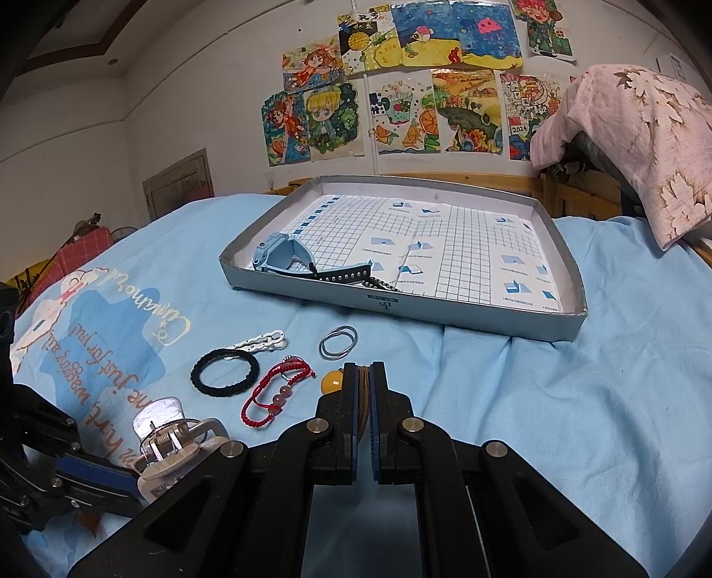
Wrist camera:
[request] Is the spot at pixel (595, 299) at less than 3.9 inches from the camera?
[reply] no
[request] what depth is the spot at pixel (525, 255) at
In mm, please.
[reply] 264 millimetres
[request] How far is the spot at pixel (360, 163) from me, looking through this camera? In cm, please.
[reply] 110.0 centimetres
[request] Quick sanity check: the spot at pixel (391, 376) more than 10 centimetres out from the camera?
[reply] yes
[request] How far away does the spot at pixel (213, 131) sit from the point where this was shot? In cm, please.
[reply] 124.9 centimetres
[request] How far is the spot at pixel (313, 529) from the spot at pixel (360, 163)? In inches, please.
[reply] 47.4 inches
